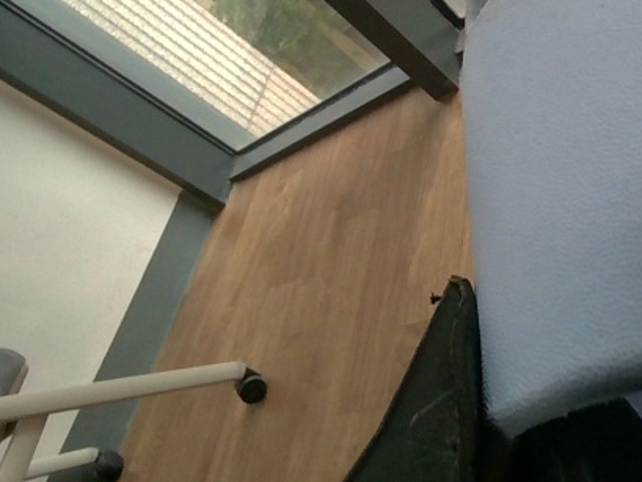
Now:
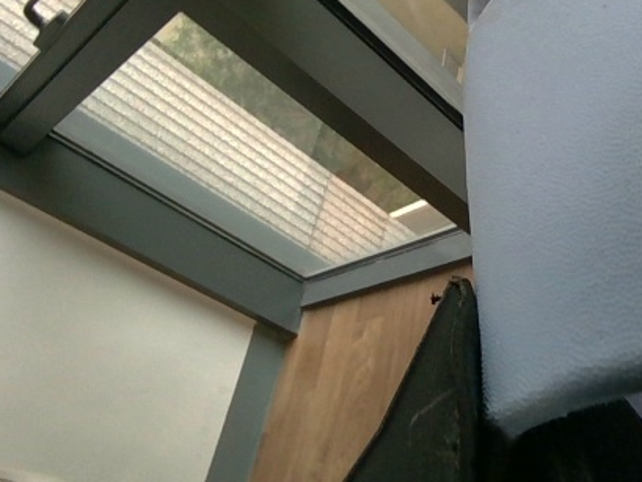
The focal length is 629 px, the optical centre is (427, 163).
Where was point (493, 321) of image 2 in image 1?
on the gripper
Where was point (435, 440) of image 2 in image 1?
on the gripper
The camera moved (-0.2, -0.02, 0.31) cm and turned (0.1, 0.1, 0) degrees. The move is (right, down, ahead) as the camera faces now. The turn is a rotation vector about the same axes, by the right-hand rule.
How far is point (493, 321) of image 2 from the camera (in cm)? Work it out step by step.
In image 1: it moves with the camera, so can't triangulate
Depth ≈ 8.1 cm
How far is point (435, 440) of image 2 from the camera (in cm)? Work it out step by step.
In image 1: it moves with the camera, so can't triangulate
Depth ≈ 6.4 cm
